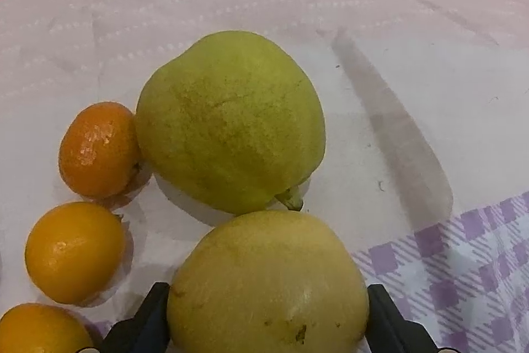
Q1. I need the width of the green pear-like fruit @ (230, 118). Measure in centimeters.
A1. 6.3 cm or so.

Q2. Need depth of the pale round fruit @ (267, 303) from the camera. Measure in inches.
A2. Somewhere near 3.3 in.

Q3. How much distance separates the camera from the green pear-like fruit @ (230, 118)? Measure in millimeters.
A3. Somewhere near 91 mm.

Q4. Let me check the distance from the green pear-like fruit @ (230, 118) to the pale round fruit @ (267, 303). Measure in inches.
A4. Approximately 2.0 in.

